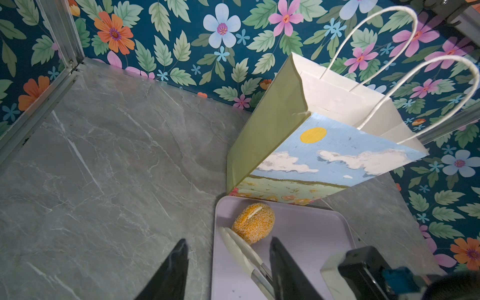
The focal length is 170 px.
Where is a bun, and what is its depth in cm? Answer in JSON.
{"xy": [253, 223], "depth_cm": 32.3}
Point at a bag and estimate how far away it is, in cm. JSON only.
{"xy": [324, 145], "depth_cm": 22.1}
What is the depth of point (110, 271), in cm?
25.8
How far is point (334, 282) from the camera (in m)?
0.14
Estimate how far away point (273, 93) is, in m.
0.26
